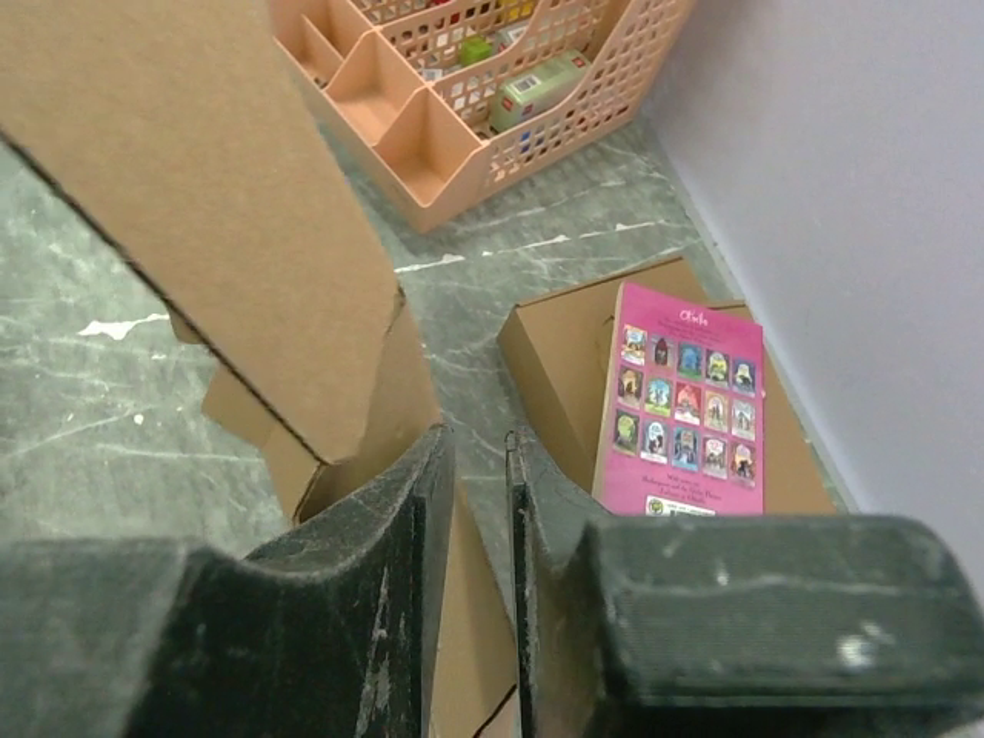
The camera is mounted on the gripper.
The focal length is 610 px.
If the gripper pulled the pink booklet sideways toward itself, which way would the pink booklet slide, right or left, from the camera's view? left
Would a small pan to the left move the pink booklet closer to the edge of the picture? yes
